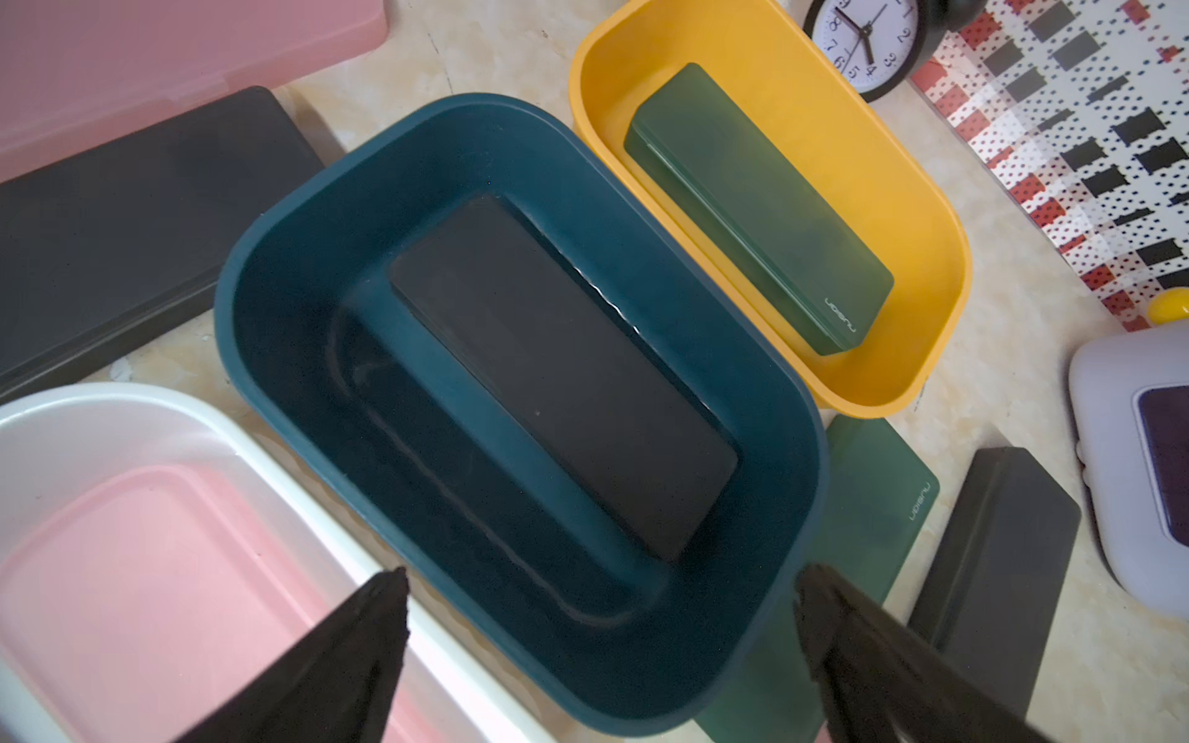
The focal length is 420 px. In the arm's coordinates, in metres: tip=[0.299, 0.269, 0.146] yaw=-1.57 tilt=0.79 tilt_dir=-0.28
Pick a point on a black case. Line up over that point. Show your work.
Black case: at (121, 225)
Going straight down, the gripper lands at: (532, 543)
Gap right in the image ≈ -0.184 m
Gap up in the image ≈ 0.121 m
Image right, in the arm's axes = (cos(yaw), sin(yaw)) = (cos(-1.57), sin(-1.57)) = (0.001, -1.000)
Image up, in the arm's axes = (-sin(yaw), cos(yaw)) = (1.000, 0.001)
Move = gap right × image right + gap up × image up = -0.184 × (0.001, -1.000) + 0.121 × (1.000, 0.001) = (0.121, 0.184) m
Goal = tip + move = (0.299, 0.269) + (0.121, 0.184) = (0.420, 0.453) m
Distance to move = √(0.121² + 0.184²) = 0.220 m
Lined up before the move (within 0.02 m)? 0.220 ≥ 0.02, so no
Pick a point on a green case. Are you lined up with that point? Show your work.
Green case: at (695, 143)
Going straight down, the gripper lands at: (532, 543)
Gap right in the image ≈ 0.085 m
Gap up in the image ≈ 0.221 m
Image right, in the arm's axes = (cos(yaw), sin(yaw)) = (cos(-1.57), sin(-1.57)) = (0.001, -1.000)
Image up, in the arm's axes = (-sin(yaw), cos(yaw)) = (1.000, 0.001)
Move = gap right × image right + gap up × image up = 0.085 × (0.001, -1.000) + 0.221 × (1.000, 0.001) = (0.221, -0.085) m
Goal = tip + move = (0.299, 0.269) + (0.221, -0.085) = (0.520, 0.184) m
Distance to move = √(0.221² + (-0.085)²) = 0.237 m
Lined up (within 0.02 m)? 0.237 ≥ 0.02, so no
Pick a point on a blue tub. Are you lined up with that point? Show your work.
Blue tub: at (625, 630)
Going straight down, the gripper lands at: (532, 543)
Gap right in the image ≈ 0.050 m
Gap up in the image ≈ -0.039 m
Image right, in the arm's axes = (cos(yaw), sin(yaw)) = (cos(-1.57), sin(-1.57)) = (0.001, -1.000)
Image up, in the arm's axes = (-sin(yaw), cos(yaw)) = (1.000, 0.001)
Move = gap right × image right + gap up × image up = 0.050 × (0.001, -1.000) + (-0.039) × (1.000, 0.001) = (-0.039, -0.050) m
Goal = tip + move = (0.299, 0.269) + (-0.039, -0.050) = (0.260, 0.219) m
Distance to move = √((-0.039)² + (-0.050)²) = 0.063 m
Lined up (within 0.02 m)? 0.063 ≥ 0.02, so no
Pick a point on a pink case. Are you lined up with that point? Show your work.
Pink case: at (109, 65)
Going straight down, the gripper lands at: (532, 543)
Gap right in the image ≈ -0.218 m
Gap up in the image ≈ 0.205 m
Image right, in the arm's axes = (cos(yaw), sin(yaw)) = (cos(-1.57), sin(-1.57)) = (0.001, -1.000)
Image up, in the arm's axes = (-sin(yaw), cos(yaw)) = (1.000, 0.001)
Move = gap right × image right + gap up × image up = -0.218 × (0.001, -1.000) + 0.205 × (1.000, 0.001) = (0.205, 0.218) m
Goal = tip + move = (0.299, 0.269) + (0.205, 0.218) = (0.504, 0.487) m
Distance to move = √(0.205² + 0.218²) = 0.299 m
Lined up (within 0.02 m)? 0.299 ≥ 0.02, so no
